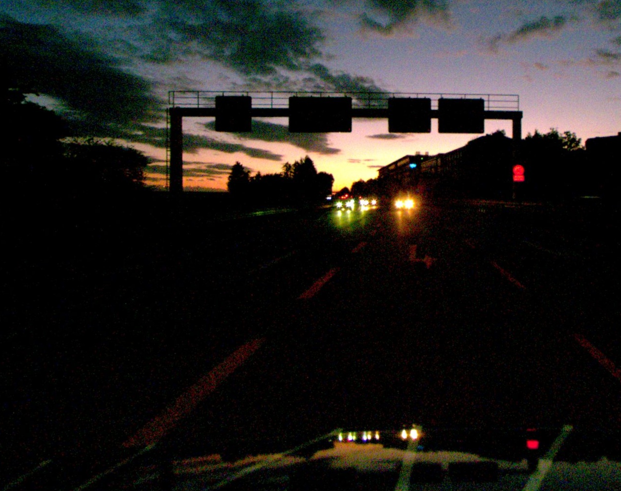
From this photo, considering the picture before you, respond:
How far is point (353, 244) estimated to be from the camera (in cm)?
1660

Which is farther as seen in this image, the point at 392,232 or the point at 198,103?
the point at 198,103

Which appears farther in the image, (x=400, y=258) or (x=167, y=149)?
(x=167, y=149)

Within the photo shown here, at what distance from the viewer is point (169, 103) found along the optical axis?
2935 centimetres

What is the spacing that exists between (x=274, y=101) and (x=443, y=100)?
416 inches

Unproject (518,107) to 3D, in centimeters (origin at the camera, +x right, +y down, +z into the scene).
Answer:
(1251, -837, 2472)

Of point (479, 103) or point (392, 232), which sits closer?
point (392, 232)

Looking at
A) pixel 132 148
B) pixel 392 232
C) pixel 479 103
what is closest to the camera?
pixel 392 232

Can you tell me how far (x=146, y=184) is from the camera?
3019cm

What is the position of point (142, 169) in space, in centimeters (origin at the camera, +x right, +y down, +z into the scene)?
(-990, -468, 2994)

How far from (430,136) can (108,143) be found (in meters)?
18.6

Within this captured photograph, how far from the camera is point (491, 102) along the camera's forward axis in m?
25.5

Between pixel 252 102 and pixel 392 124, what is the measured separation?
908 centimetres

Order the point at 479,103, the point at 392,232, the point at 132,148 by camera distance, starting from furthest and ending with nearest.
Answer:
the point at 132,148
the point at 479,103
the point at 392,232

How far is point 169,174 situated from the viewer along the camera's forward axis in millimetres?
29731

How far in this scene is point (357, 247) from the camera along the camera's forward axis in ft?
50.2

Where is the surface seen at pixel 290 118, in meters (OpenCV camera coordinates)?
(-1.25, -8.04, 28.84)

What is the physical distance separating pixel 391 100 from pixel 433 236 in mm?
12458

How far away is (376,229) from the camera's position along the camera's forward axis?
911 inches

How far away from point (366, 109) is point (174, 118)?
38.7ft

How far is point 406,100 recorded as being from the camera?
26572 mm

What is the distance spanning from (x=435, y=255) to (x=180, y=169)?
2166 centimetres

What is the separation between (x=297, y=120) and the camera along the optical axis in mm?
28985
